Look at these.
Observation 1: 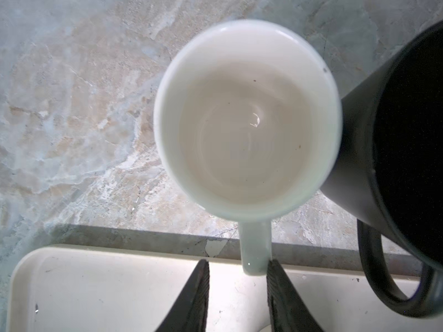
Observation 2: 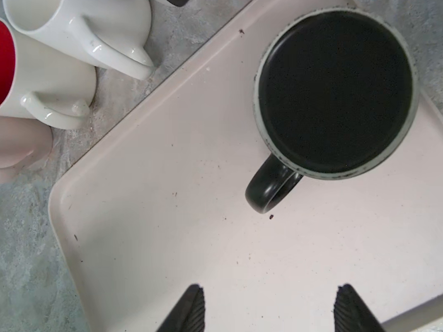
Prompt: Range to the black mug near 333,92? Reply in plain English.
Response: 124 millimeters, roughly.

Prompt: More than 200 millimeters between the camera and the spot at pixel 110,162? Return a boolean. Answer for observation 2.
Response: True

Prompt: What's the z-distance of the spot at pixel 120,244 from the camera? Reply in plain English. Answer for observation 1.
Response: The camera is 176 millimeters from the spot at pixel 120,244.

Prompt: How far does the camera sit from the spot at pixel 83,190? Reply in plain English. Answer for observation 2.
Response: Around 351 millimeters.

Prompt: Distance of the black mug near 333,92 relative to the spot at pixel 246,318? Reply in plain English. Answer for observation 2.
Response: It comes to 209 millimeters.

